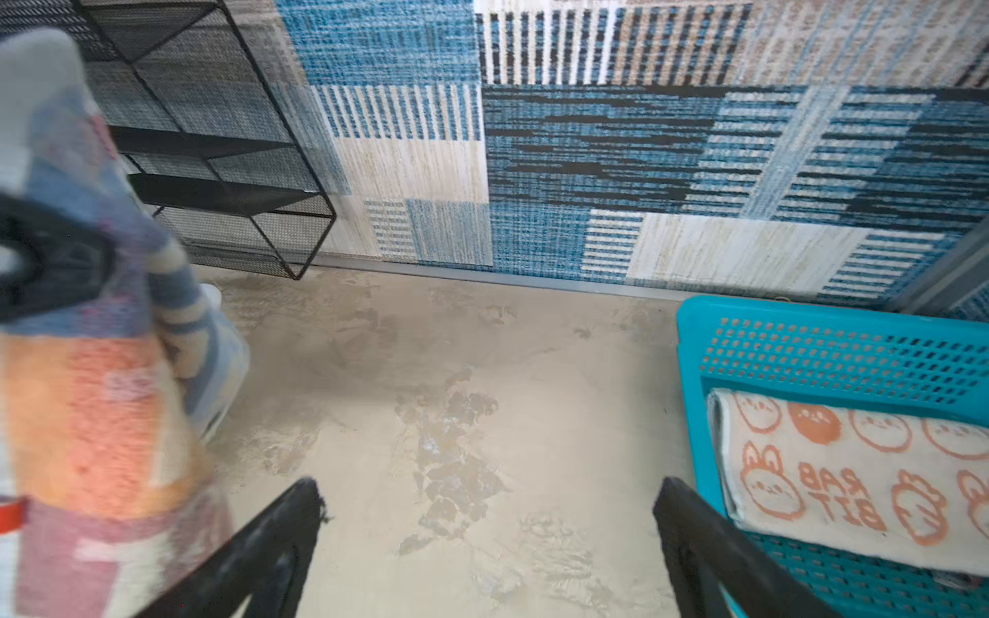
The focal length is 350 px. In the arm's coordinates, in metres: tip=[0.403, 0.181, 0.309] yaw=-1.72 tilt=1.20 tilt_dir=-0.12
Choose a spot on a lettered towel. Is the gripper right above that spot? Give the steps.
Lettered towel: at (870, 483)
Where the gripper would land: (511, 596)
Error right in the image ≈ 0.328 m
Error up in the image ≈ 0.066 m
Image right, in the arm's axes = (cos(yaw), sin(yaw)) = (cos(-1.72), sin(-1.72)) = (-0.149, -0.989)
Image up, in the arm's axes = (-sin(yaw), cos(yaw)) = (0.989, -0.149)
Move = error right · image right + error up · image up = 0.328 · (-0.149, -0.989) + 0.066 · (0.989, -0.149) = (0.016, -0.334) m
Target = tip + move = (0.403, 0.181) + (0.016, -0.334) = (0.419, -0.153) m
Length of the move = √(0.016² + (-0.334)²) = 0.334 m
Lined up (within 0.02 m)? 0.334 ≥ 0.02, so no
